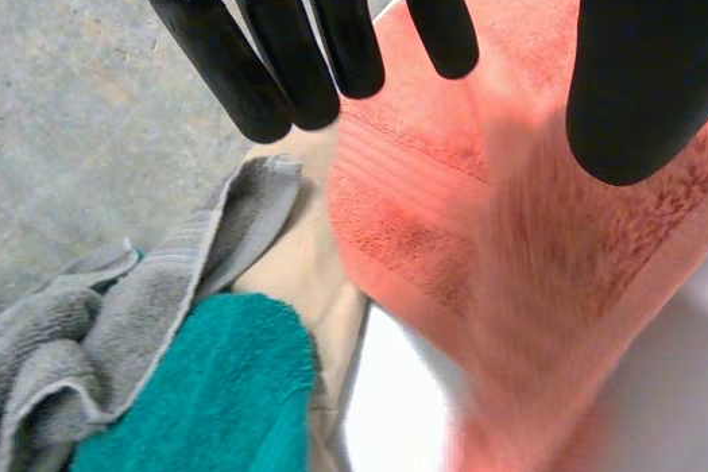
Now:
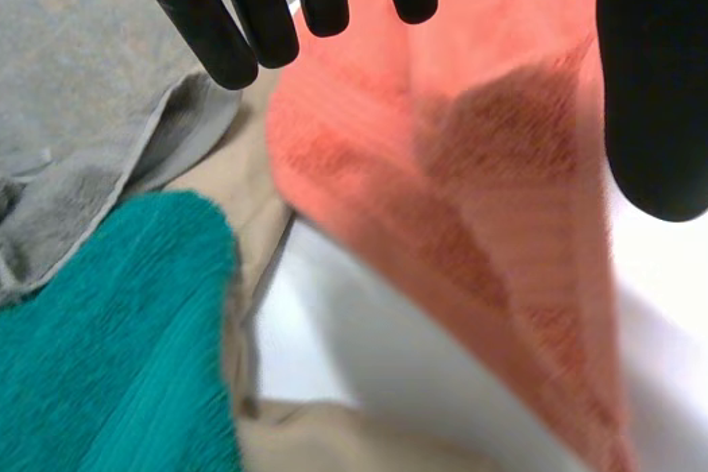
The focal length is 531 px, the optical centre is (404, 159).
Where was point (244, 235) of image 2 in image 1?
[321, 333]
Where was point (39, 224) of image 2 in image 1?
[118, 340]
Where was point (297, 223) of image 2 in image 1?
[374, 308]
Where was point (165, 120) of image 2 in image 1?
[228, 212]
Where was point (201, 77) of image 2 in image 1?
[258, 163]
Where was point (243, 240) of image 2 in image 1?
[320, 340]
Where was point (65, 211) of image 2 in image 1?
[141, 323]
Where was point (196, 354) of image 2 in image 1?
out of view
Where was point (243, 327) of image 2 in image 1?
[330, 445]
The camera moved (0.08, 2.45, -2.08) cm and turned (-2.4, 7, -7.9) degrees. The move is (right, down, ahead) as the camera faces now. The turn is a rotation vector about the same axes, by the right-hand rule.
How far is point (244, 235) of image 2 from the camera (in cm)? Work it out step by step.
Match in image 1: (321, 333)
Lens distortion: small
With the camera's turn undone = (321, 333) rotated by (2.4, -7, 7.9) degrees = (232, 296)
Shift in y = 296 - 235 = 61 px
Pixels from centre = 296 - 159 = 137 px
Depth = (focal length · move down - pixels from centre · move ahead) / shift = (531 · 2.45 - 137 · (-2.08)) / 61 = (1300.95 - (-284.96)) / 61 = 1585.91 / 61 = 26.0 cm
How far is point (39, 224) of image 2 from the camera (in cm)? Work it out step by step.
Match in image 1: (118, 340)
Lens distortion: small
With the camera's turn undone = (118, 340) rotated by (2.4, -7, 7.9) degrees = (9, 281)
Shift in y = 281 - 224 = 57 px
Pixels from centre = 281 - 159 = 122 px
Depth = (focal length · move down - pixels from centre · move ahead) / shift = (531 · 2.45 - 122 · (-2.08)) / 57 = (1300.95 - (-253.76)) / 57 = 1554.71 / 57 = 27.3 cm
